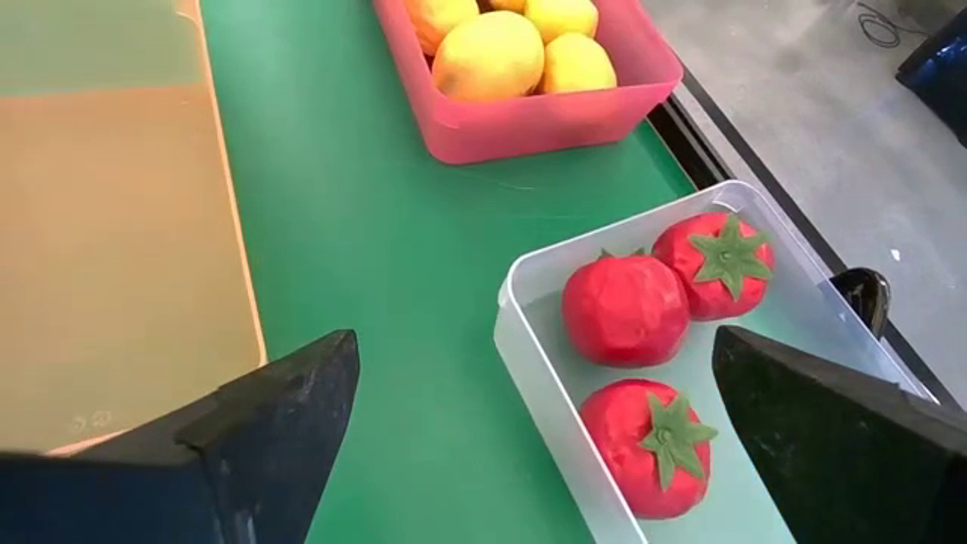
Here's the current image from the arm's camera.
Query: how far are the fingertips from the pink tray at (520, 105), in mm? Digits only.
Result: 228
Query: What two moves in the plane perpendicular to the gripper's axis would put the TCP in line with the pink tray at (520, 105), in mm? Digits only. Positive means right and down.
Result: 13, -45
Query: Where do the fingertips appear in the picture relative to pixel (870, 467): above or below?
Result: above
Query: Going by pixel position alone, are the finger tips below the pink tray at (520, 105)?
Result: yes
